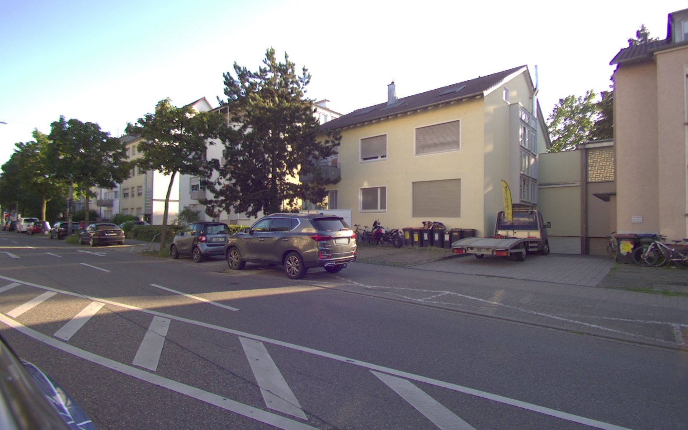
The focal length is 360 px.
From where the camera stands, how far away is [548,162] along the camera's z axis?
85.3 feet

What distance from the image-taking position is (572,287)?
8469mm

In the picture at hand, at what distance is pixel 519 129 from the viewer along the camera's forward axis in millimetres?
20740

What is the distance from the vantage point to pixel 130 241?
27.0 metres

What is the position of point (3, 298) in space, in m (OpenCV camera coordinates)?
(-6.25, 1.53, 6.66)

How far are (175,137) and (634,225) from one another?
1984 centimetres

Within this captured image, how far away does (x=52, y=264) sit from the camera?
1202cm

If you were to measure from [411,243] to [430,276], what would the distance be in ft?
30.9

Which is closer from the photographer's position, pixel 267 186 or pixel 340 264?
pixel 340 264

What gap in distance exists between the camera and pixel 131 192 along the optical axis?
4880 centimetres

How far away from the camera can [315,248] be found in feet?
30.9

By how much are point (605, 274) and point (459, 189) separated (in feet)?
28.2

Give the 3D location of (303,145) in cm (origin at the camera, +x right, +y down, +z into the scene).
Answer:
(-185, -349, 1883)

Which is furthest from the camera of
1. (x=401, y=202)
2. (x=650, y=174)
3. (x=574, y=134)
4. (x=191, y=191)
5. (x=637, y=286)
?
(x=574, y=134)

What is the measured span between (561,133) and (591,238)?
29696mm

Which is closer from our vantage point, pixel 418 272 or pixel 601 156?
pixel 418 272

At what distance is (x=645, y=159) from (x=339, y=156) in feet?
52.0

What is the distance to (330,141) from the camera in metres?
20.1

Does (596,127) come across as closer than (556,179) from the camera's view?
No

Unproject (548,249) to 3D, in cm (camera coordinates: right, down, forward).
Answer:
(1009, 166, 1719)

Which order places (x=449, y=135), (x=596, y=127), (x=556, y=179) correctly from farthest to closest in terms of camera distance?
(x=596, y=127), (x=556, y=179), (x=449, y=135)

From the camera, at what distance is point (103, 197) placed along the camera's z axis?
57065 millimetres

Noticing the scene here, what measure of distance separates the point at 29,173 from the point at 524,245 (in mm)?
44229
